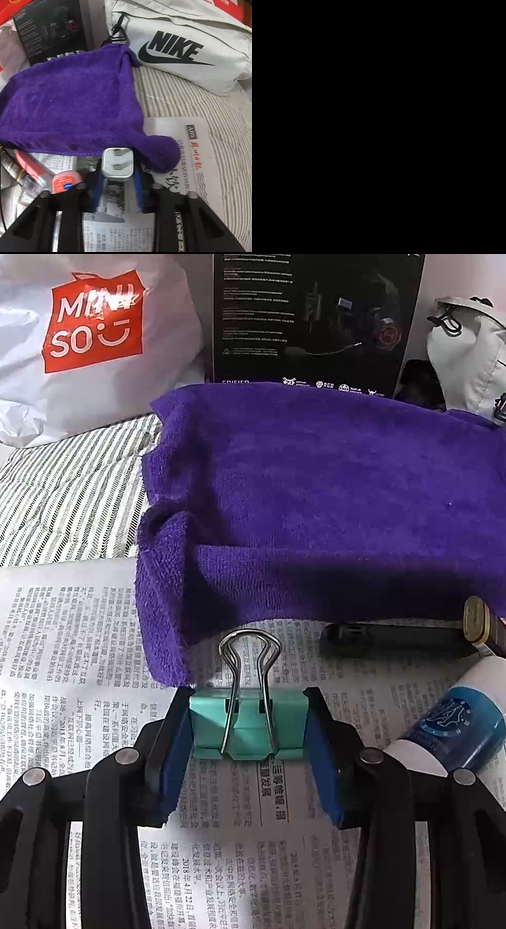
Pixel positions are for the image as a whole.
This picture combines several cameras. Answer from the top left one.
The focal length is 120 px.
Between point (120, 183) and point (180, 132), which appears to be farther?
point (180, 132)

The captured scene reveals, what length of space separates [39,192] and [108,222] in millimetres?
88

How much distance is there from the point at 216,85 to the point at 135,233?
265mm

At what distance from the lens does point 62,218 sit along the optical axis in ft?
0.135

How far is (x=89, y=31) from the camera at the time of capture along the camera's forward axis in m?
0.273

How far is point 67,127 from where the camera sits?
0.490 feet

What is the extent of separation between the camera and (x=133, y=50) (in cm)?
20.8

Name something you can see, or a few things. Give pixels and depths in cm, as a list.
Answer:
- white plug adapter (117, 165): 9.9 cm
- pink tube (29, 165): 10.8 cm
- white Nike bag (185, 43): 14.7 cm
- striped sheet (205, 108): 17.4 cm
- pink tin (66, 181): 9.8 cm
- purple towel (69, 108): 16.9 cm

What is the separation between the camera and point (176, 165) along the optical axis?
111 mm

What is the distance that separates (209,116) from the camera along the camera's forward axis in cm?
16.4

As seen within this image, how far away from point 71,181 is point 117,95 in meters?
0.134

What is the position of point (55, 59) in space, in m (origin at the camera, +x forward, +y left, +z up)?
(0.219, 0.162, 0.158)

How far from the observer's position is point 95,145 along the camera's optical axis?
0.359ft

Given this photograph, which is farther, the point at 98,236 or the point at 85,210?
the point at 98,236

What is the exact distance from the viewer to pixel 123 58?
19.7cm

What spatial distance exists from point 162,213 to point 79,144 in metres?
0.093

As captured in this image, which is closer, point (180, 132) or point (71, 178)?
point (71, 178)

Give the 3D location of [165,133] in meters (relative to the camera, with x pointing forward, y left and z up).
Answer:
(0.143, -0.048, -0.009)
